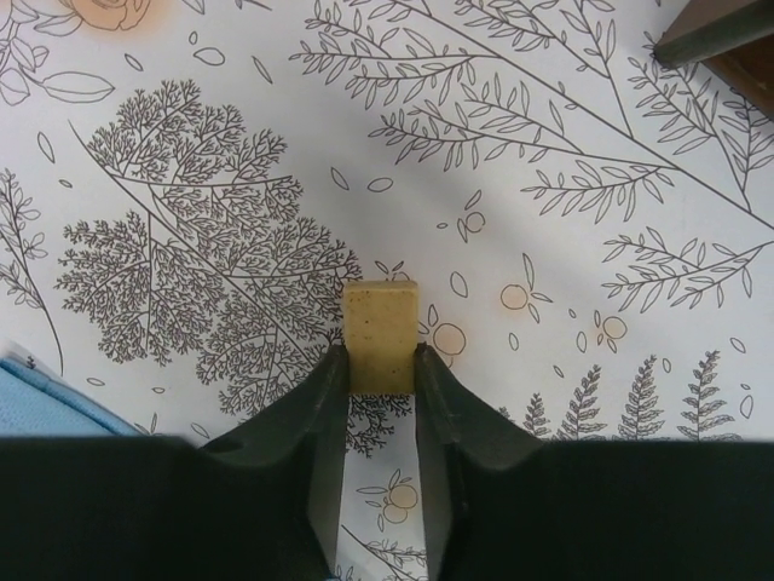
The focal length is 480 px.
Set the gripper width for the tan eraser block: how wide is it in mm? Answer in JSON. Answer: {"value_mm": 21}
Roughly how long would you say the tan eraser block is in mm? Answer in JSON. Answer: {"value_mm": 33}
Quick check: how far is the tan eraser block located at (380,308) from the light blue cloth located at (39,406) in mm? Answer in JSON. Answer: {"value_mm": 116}
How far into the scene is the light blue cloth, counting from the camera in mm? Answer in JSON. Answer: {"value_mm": 151}
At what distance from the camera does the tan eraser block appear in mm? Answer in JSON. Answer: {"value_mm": 137}
